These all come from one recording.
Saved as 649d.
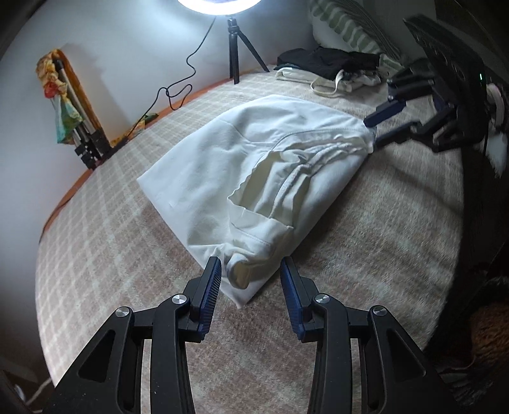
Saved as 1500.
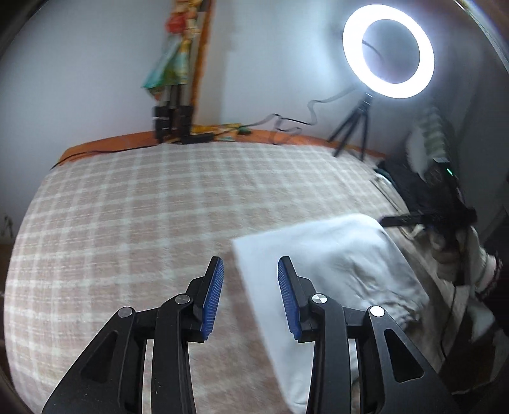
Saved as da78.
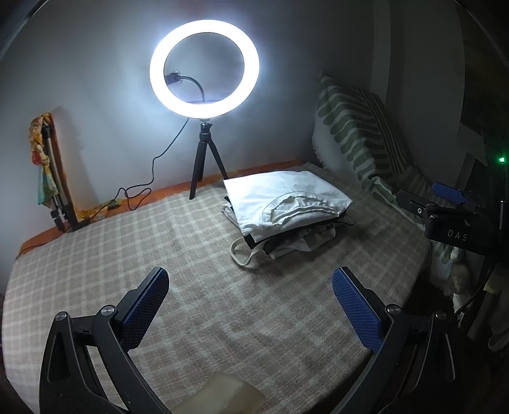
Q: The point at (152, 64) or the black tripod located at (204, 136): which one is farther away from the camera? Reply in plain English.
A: Depth comparison of the point at (152, 64) and the black tripod located at (204, 136): the farther is the black tripod located at (204, 136).
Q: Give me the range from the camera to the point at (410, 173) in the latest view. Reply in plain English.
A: The point at (410, 173) in the latest view appears at a camera distance of 800 mm.
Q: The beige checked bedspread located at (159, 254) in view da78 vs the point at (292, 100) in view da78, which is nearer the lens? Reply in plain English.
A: Comparing the beige checked bedspread located at (159, 254) in view da78 and the point at (292, 100) in view da78, the smaller distance from the camera belongs to the beige checked bedspread located at (159, 254) in view da78.
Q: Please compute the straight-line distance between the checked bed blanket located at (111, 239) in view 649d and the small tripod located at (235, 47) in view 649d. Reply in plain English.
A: The 3D distance between the checked bed blanket located at (111, 239) in view 649d and the small tripod located at (235, 47) in view 649d comes to 515 mm.
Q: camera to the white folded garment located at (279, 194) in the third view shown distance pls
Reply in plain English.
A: The camera depth at the white folded garment located at (279, 194) in the third view shown is 386 mm.
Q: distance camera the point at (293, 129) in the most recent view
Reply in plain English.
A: Seen from the camera, the point at (293, 129) in the most recent view lies at a depth of 731 mm.
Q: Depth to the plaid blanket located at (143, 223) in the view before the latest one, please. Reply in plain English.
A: Seen from the camera, the plaid blanket located at (143, 223) in the view before the latest one lies at a depth of 204 mm.
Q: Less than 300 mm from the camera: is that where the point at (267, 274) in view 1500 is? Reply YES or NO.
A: YES
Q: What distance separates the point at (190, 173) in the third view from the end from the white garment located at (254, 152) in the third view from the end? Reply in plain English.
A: Measured point to point, the point at (190, 173) in the third view from the end and the white garment located at (254, 152) in the third view from the end are 63 mm apart.
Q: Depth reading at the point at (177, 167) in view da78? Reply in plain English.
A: From where the picture was taken, the point at (177, 167) in view da78 is about 562 mm away.
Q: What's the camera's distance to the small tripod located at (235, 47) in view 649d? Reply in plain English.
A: The estimated depth of the small tripod located at (235, 47) in view 649d from the camera is 375 mm.
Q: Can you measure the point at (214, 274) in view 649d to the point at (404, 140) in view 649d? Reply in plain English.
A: The Euclidean distance from the point at (214, 274) in view 649d to the point at (404, 140) in view 649d measures 213 mm.
